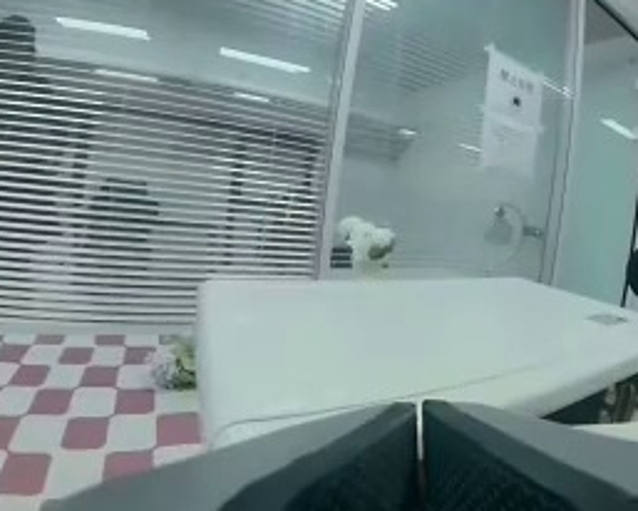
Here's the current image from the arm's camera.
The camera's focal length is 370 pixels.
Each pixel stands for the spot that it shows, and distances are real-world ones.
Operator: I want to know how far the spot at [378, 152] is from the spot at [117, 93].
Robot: ~68.7 centimeters
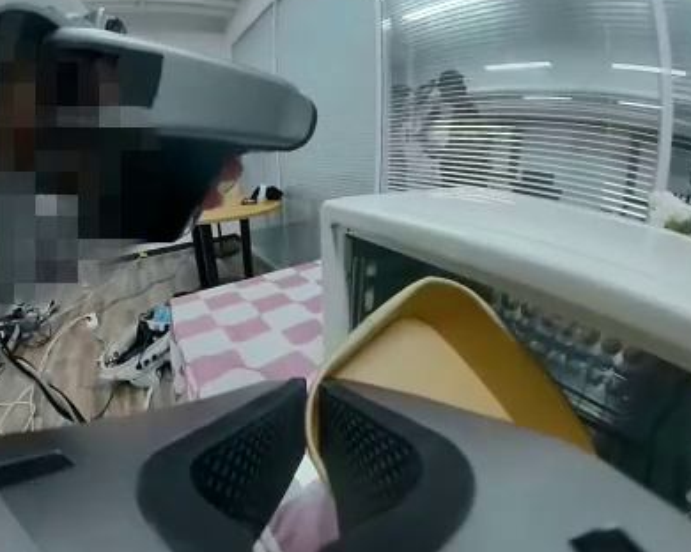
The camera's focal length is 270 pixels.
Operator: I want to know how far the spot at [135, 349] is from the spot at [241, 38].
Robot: ~289.6 centimeters
